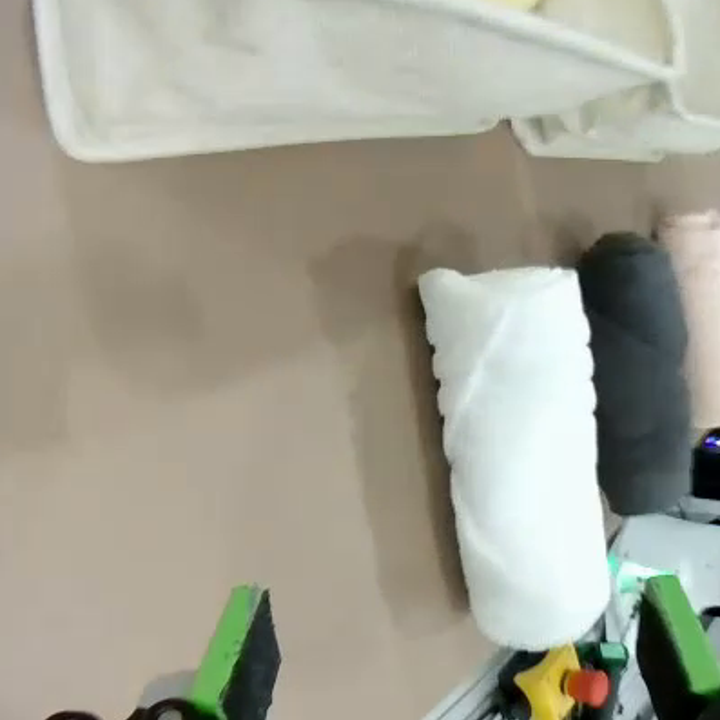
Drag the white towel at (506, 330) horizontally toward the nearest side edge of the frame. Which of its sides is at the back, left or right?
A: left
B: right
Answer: A: left
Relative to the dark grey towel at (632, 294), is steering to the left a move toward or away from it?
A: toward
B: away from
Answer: B: away from
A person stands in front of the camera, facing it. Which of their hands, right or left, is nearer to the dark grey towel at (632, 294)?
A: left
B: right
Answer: A: left
